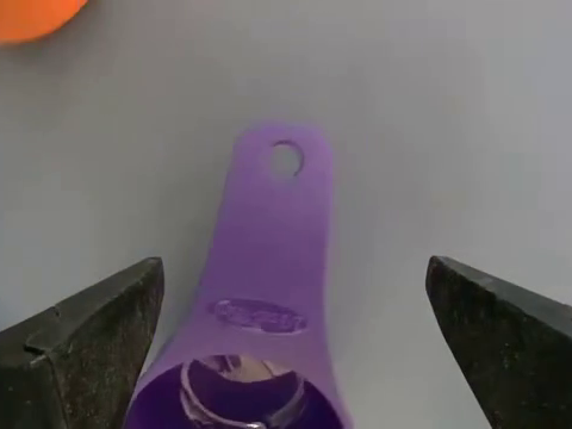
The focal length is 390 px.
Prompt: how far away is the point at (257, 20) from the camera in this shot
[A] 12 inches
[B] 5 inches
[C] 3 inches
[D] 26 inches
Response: [B] 5 inches

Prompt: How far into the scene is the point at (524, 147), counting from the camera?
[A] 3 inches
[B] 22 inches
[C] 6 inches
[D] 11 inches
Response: [C] 6 inches

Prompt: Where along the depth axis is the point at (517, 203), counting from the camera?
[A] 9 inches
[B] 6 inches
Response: [B] 6 inches

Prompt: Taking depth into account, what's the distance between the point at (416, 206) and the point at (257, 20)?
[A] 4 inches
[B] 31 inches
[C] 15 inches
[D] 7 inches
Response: [A] 4 inches

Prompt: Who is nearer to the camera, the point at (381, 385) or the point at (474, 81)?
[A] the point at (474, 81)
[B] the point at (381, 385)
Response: [A] the point at (474, 81)

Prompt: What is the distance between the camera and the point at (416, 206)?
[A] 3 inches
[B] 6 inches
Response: [B] 6 inches

